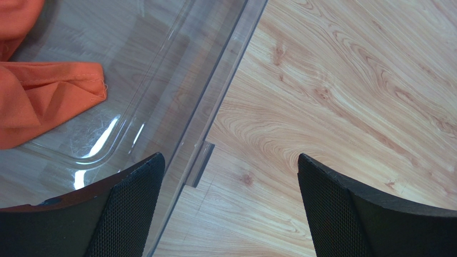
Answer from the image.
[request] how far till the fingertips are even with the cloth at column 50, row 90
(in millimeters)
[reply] 62 millimeters
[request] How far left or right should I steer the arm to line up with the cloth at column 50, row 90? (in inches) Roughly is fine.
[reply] 6 inches left
